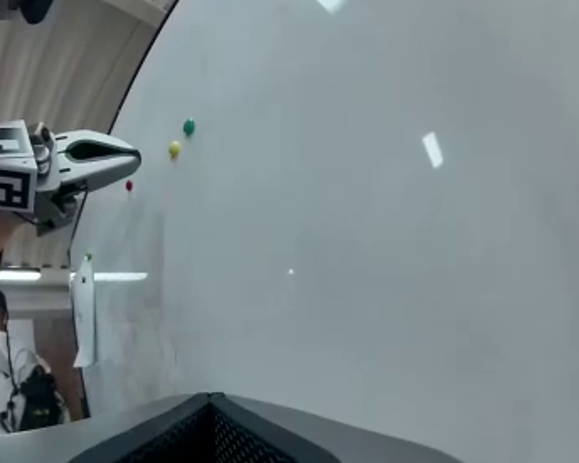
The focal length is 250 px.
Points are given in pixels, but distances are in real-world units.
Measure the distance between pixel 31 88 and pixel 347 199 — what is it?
219.5cm

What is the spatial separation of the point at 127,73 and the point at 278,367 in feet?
6.904

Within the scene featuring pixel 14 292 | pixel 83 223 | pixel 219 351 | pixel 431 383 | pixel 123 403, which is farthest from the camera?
pixel 14 292

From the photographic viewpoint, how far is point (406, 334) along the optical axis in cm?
15.1

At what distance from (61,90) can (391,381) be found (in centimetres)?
224.4

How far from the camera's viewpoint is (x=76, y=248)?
0.661 m

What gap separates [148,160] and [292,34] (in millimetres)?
287

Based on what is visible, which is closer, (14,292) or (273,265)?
(273,265)

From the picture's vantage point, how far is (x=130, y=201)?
402 mm

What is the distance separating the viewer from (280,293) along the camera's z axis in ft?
0.675

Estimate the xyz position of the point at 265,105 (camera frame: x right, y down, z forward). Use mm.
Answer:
(-19, -124, 241)

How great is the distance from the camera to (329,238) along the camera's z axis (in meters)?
0.190

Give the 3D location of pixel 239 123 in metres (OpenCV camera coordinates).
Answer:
(-0.048, -0.114, 0.258)

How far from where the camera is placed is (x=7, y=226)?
0.574 ft

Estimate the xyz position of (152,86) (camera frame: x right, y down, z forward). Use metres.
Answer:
(-0.240, -0.287, 0.406)

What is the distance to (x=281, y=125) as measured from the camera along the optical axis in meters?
0.226

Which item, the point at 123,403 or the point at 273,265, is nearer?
the point at 273,265

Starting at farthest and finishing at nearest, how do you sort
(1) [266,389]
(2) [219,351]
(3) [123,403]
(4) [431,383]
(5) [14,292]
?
(5) [14,292]
(3) [123,403]
(2) [219,351]
(1) [266,389]
(4) [431,383]

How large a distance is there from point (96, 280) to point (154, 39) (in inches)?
23.30

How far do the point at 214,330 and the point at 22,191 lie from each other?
0.257 meters

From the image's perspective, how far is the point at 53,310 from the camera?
8.974 feet

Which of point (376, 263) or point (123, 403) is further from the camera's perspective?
point (123, 403)

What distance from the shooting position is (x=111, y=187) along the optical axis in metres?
0.477
